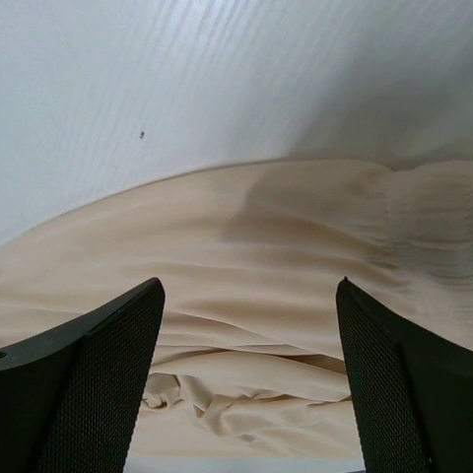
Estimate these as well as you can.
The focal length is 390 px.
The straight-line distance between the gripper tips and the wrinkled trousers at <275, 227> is 0.042 m.
